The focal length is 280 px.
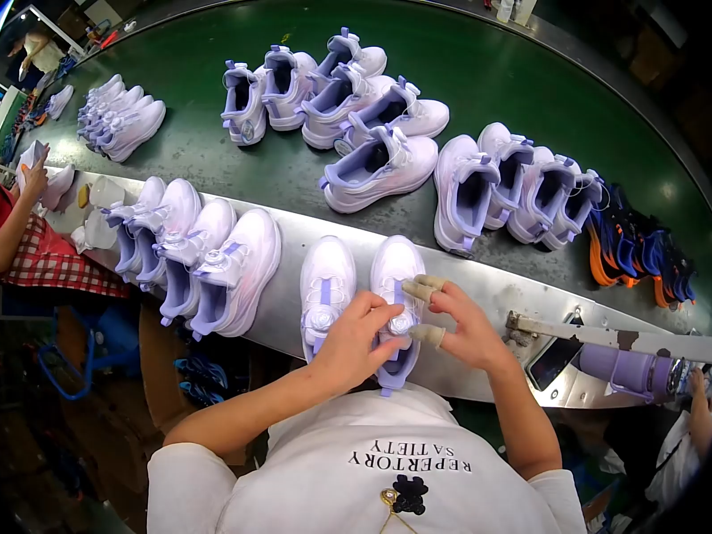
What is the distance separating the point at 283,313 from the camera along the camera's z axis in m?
0.441

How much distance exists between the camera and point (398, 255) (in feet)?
1.309

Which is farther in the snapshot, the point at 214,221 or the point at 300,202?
the point at 300,202

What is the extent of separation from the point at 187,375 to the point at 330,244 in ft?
2.552

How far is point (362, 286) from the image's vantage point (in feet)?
1.473

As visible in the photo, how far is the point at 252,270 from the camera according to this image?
1.311ft

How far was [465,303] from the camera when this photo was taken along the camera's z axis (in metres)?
0.313

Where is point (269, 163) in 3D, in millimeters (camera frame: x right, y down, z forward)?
(-170, -206, 503)

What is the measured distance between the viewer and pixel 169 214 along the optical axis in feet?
1.323

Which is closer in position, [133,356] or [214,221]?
[214,221]

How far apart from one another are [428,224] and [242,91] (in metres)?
0.464

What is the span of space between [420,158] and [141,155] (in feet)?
2.316

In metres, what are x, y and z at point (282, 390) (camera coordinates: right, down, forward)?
(-0.073, 0.127, 0.254)

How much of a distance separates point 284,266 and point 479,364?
33.6cm

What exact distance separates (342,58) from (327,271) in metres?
0.429

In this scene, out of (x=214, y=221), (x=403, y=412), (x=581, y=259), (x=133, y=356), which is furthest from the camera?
(x=133, y=356)

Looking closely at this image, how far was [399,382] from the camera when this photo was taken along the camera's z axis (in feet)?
1.079

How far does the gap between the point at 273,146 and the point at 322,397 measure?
0.476m

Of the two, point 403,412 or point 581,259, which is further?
point 581,259

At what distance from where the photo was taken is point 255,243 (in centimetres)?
40.9

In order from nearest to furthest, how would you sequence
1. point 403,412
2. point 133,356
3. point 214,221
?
point 403,412, point 214,221, point 133,356

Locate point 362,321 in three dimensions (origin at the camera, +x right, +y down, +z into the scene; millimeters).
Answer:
(7, 56, 284)

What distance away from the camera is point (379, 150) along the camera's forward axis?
1.323ft
